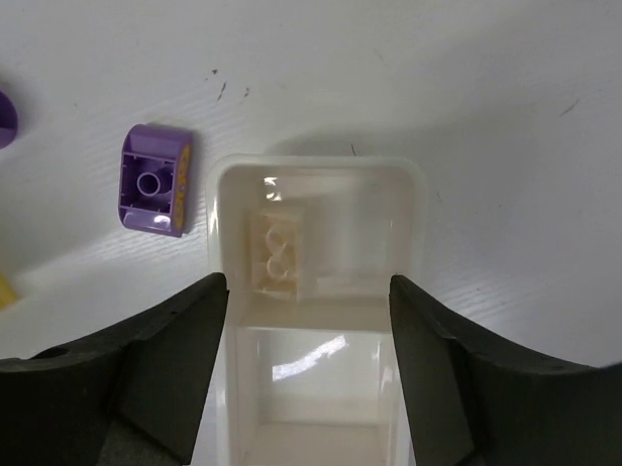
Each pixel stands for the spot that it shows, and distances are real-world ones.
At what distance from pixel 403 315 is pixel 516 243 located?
145mm

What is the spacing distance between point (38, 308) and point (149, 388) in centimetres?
23.0

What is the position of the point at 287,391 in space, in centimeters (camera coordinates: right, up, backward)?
(-1.6, -10.4, -26.0)

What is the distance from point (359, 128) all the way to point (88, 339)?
18.0 centimetres

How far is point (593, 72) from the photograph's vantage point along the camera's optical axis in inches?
8.33

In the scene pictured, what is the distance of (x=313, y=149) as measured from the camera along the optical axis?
0.23 meters

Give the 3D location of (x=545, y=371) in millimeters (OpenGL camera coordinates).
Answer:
(36, -22, -60)

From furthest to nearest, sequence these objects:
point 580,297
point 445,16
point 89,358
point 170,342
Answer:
point 580,297, point 445,16, point 170,342, point 89,358

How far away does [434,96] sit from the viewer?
0.22 metres

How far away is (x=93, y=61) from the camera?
0.23 m

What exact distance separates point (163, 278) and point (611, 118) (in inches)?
11.09

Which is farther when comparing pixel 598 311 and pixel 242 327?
pixel 598 311

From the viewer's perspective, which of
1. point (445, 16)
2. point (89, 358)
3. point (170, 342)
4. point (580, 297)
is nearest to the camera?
point (89, 358)

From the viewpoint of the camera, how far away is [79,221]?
25.1 cm

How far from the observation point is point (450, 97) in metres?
0.22

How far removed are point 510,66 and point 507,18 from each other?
2.5cm

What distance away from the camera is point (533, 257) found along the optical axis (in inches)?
9.19

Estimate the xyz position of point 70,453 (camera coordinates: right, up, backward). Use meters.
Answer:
(-0.039, -0.036, -0.064)

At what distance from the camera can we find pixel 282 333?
252mm

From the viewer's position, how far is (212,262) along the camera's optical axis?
18.5 centimetres

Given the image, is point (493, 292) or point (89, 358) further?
point (493, 292)

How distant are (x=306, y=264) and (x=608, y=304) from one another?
0.19 metres

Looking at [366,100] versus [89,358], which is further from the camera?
[366,100]
